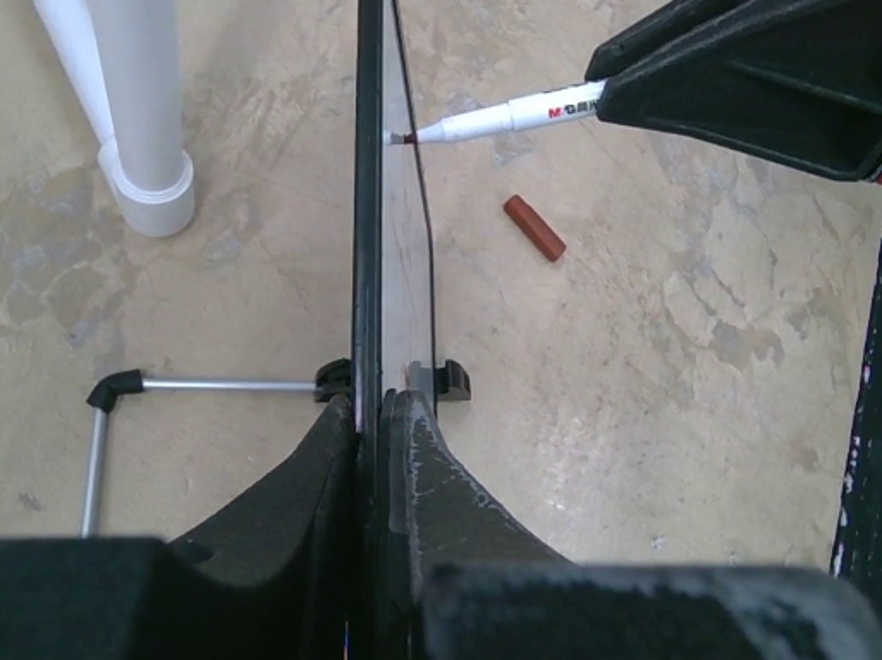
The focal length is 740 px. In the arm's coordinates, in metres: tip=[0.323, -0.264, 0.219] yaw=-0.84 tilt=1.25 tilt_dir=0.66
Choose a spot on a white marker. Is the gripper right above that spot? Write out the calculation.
White marker: pixel (564, 105)
Spot straight below the gripper: (311, 512)
Offset right in the picture ≈ 0.056 m
Offset up in the picture ≈ 0.099 m
Picture right, in the arm's axes = (cos(yaw), sin(yaw)) = (cos(-0.84), sin(-0.84)) = (0.667, -0.745)
Picture up, in the arm's axes = (-sin(yaw), cos(yaw)) = (0.745, 0.667)
Move = offset right × picture right + offset up × picture up = 0.056 × (0.667, -0.745) + 0.099 × (0.745, 0.667) = (0.111, 0.024) m
Goal = tip + move = (0.323, -0.264) + (0.111, 0.024) = (0.434, -0.240) m
Length of the move = √(0.111² + 0.024²) = 0.114 m
Lined up (within 0.02 m)? 0.114 ≥ 0.02, so no
